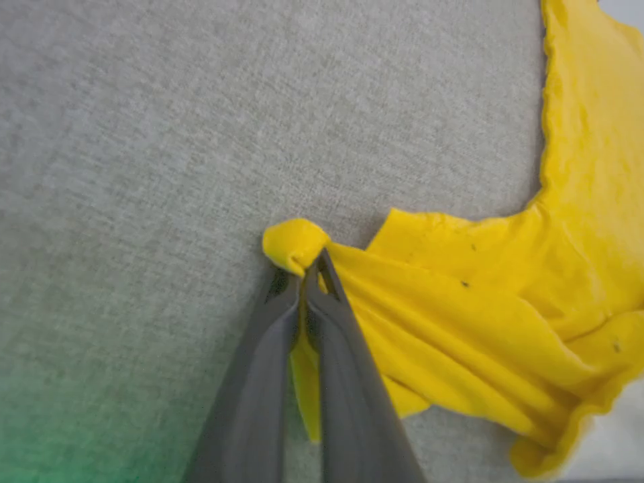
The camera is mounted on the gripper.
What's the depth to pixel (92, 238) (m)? 0.073 metres.
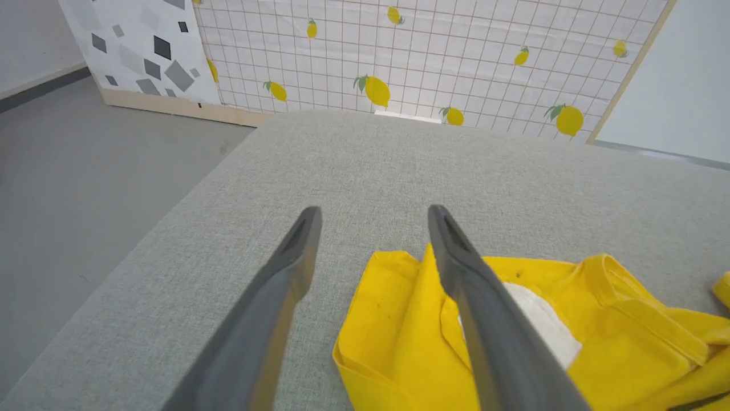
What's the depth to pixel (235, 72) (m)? 0.928 metres.
